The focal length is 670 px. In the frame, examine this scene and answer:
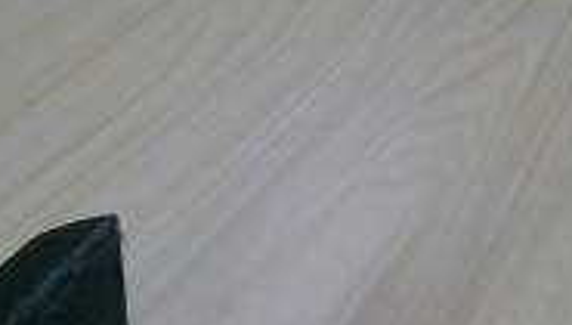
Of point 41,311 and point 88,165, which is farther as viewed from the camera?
point 88,165

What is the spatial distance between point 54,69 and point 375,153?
159mm

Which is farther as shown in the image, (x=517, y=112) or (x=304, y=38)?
(x=304, y=38)

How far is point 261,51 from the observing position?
34.0 centimetres

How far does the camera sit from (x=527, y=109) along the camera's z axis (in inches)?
12.50

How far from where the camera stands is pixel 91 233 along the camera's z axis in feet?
0.29

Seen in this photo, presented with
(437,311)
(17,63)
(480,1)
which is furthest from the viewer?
(480,1)

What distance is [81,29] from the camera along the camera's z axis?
35.0 cm

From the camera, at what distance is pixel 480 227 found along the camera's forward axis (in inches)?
10.89

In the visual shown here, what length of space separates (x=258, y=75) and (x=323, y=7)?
2.38 inches

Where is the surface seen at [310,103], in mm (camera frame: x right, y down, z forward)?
(12, -27, 319)

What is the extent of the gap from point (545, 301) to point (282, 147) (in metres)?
0.13

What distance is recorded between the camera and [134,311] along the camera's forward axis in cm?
25.4

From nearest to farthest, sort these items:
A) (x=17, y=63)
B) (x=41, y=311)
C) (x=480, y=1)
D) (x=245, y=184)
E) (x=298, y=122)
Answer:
(x=41, y=311), (x=245, y=184), (x=298, y=122), (x=17, y=63), (x=480, y=1)

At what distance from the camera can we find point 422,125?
12.24 inches

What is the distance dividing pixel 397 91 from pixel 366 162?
1.84 inches

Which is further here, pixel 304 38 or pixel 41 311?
pixel 304 38

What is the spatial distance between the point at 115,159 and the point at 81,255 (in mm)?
220

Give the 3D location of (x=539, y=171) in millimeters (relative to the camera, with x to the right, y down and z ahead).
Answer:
(114, 4, 294)

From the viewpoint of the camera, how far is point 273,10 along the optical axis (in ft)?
1.18

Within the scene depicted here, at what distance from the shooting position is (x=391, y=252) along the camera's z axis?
269 mm

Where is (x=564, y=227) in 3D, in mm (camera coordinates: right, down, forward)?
(118, 28, 277)

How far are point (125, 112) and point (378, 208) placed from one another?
0.12 metres
